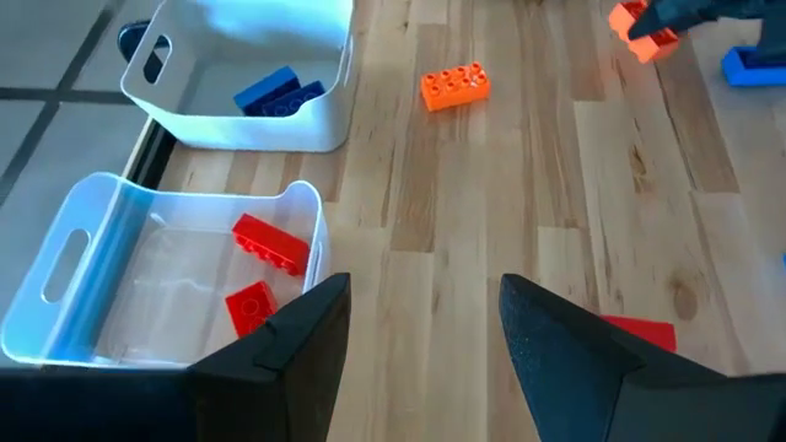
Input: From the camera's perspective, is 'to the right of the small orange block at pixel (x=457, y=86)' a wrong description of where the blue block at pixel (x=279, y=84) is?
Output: Yes
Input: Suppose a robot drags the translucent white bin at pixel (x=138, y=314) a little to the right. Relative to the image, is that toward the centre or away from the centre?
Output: Toward the centre
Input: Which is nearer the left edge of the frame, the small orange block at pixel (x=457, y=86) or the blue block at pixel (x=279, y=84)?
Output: The blue block
